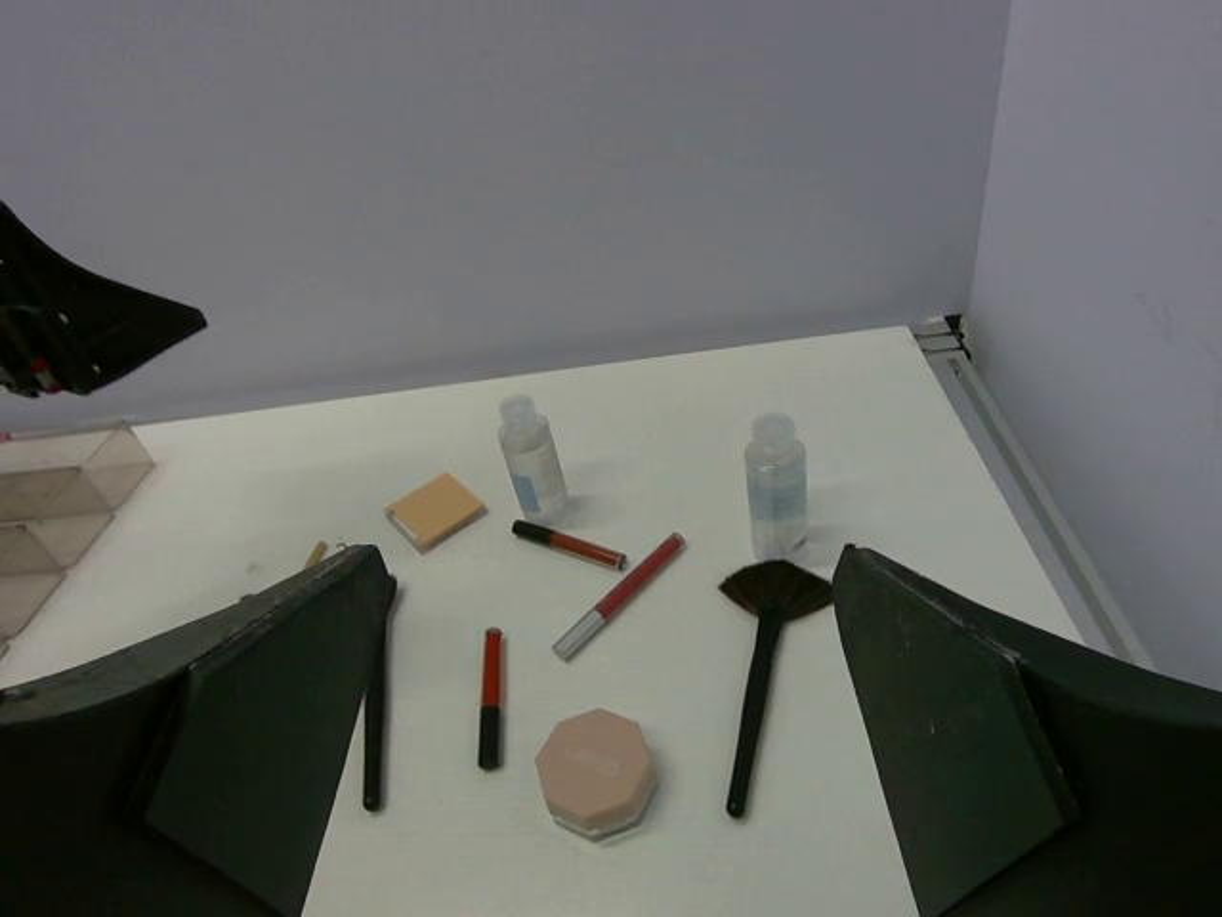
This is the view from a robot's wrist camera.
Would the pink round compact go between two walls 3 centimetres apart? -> no
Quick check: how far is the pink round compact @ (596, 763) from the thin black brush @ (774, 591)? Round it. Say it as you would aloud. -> eighteen centimetres
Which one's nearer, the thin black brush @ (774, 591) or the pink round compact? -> the pink round compact
